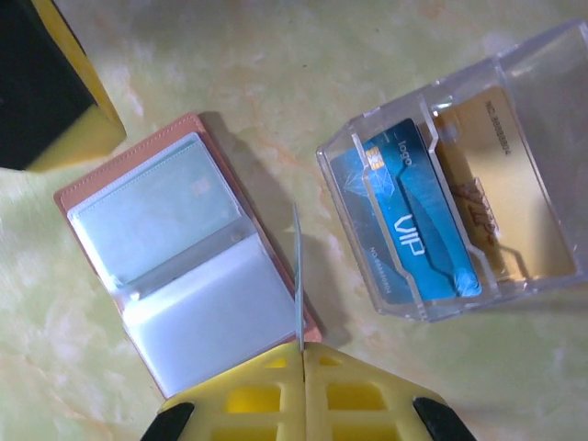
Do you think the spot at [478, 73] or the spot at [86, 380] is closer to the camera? the spot at [478, 73]
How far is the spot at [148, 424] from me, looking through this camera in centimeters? 22.5 cm
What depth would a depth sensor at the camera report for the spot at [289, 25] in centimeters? 21.6 cm
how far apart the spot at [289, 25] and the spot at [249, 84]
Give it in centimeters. 4.3 cm
